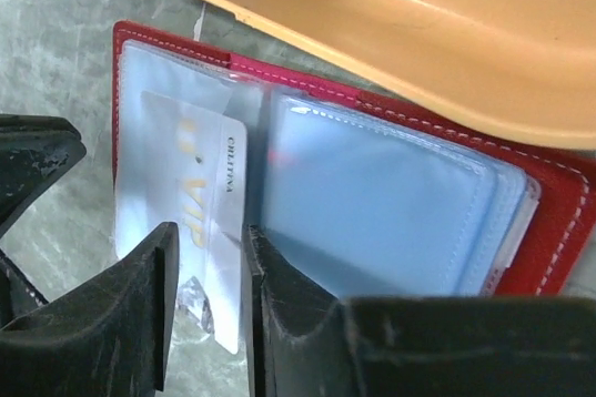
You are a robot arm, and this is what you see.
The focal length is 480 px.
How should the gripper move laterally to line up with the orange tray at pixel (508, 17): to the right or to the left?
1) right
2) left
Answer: 1)
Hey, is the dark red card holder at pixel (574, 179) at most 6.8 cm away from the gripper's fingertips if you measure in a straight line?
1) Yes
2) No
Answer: 2)
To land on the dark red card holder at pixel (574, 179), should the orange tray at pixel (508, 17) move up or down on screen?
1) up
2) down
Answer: 2)
